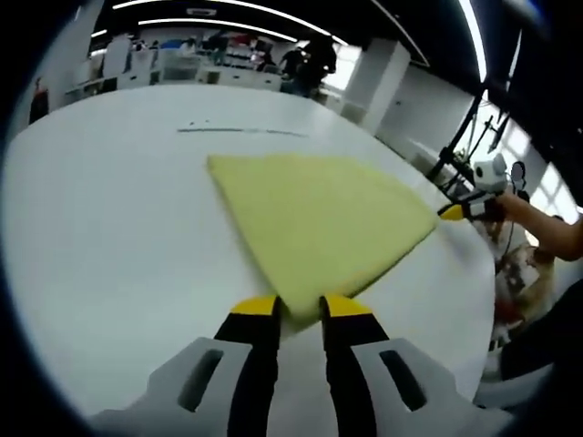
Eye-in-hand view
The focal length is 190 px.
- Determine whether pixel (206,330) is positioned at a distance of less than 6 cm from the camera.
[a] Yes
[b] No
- b
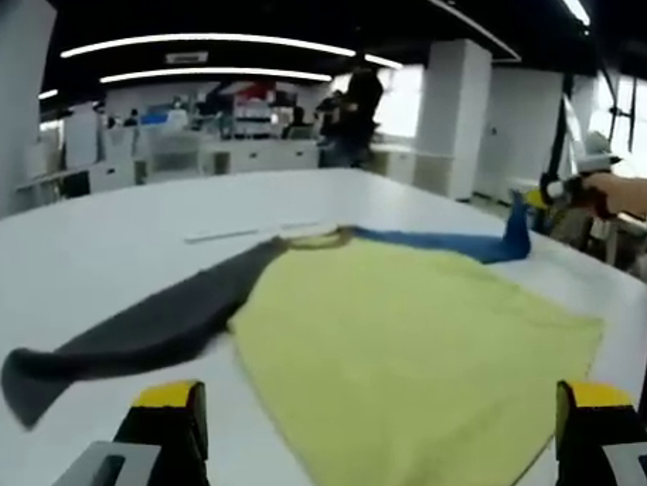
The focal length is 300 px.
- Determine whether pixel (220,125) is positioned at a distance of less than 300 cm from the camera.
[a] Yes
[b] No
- b
